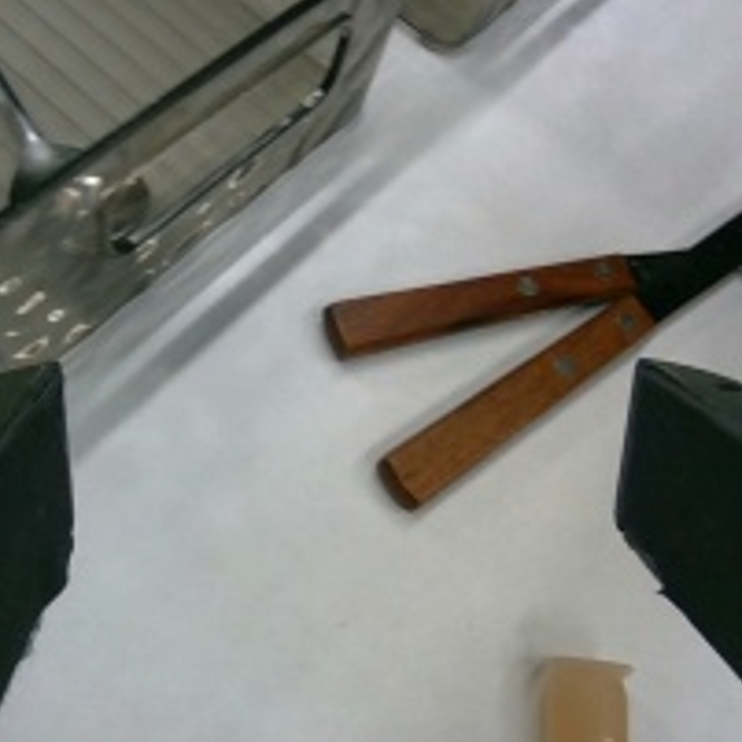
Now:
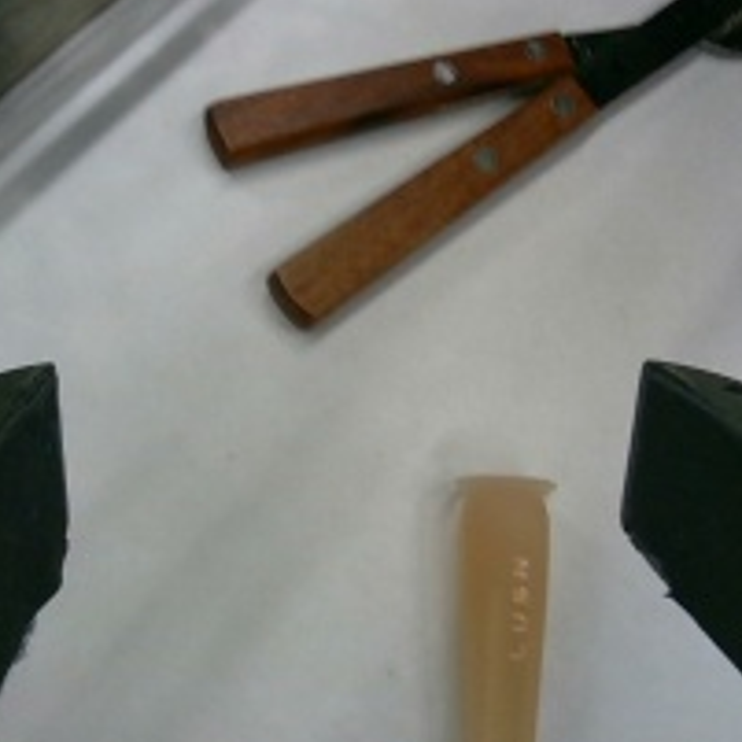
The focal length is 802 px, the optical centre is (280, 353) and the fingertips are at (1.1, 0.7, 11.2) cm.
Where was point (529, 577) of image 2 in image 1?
out of view
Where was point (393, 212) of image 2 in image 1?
[486, 409]
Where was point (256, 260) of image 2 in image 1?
[366, 443]
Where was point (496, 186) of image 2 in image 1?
[572, 389]
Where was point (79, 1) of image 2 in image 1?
[219, 203]
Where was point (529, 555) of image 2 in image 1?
[613, 734]
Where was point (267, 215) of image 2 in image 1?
[375, 404]
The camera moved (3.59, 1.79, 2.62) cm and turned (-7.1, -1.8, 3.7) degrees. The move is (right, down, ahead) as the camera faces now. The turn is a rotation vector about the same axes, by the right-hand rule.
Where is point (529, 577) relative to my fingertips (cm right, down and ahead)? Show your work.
In image 1: out of view, so can't triangulate
Depth by eye ≈ 15.9 cm
Right of the camera = (x - centre x) × depth / focal length = (529 - 280) × 15.9 / 802 = 4.9 cm
Down from the camera = (y - centre y) × depth / focal length = (577 - 353) × 15.9 / 802 = 4.4 cm
From the fingertips = (right, down, depth) - fingertips = (4.9, 4.4, 15.9) - (1.1, 0.7, 11.2) = (3.8, 3.7, 4.7) cm
Would the fingertips close on that exact spot? no
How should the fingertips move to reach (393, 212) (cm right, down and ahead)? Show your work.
In image 1: (486, 409)
Lens distortion: small
Without the rotation = (486, 409) rotated by (7.1, 1.8, -3.7) degrees = (513, 295)
Shift in x = 513 - 393 = 120 px
Pixels from centre = 513 - 280 = 233 px
Depth = (focal length × move right - pixels from centre × move ahead) / shift = (802 × 3.59 - 233 × 2.62) / 120 = (2879.18 - 610.46) / 120 = 2268.72 / 120 = 18.9 cm
Right of the camera = (x - centre x) × depth / focal length = (393 - 280) × 18.9 / 802 = 2.7 cm
Down from the camera = (y - centre y) × depth / focal length = (212 - 353) × 18.9 / 802 = -3.3 cm
From the fingertips = (right, down, depth) - fingertips = (2.7, -3.3, 18.9) - (1.1, 0.7, 11.2) = (1.6, -4.0, 7.7) cm
Would the fingertips close on that exact spot? no
